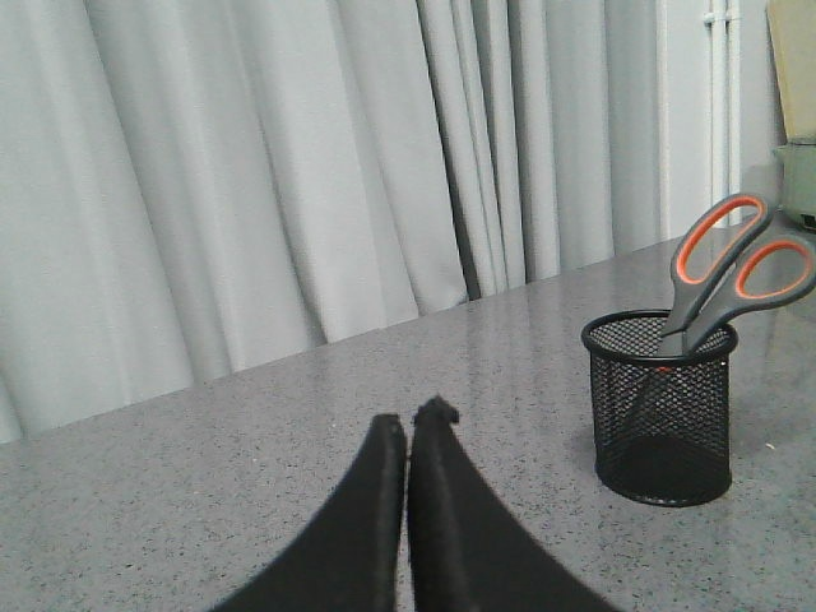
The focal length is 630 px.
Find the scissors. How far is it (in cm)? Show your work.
Location: (695, 315)
Opposite edges: (695, 223), (741, 313)
Apparent size = √((741 - 695)² + (313 - 223)²) = 101 px
Real size ≈ 6.4 cm
Depth = focal length · real size / apparent size = 630 · 6.4 / 101 = 39.9 cm
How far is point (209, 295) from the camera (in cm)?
65.7
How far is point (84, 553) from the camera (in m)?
0.400
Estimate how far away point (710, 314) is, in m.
0.388
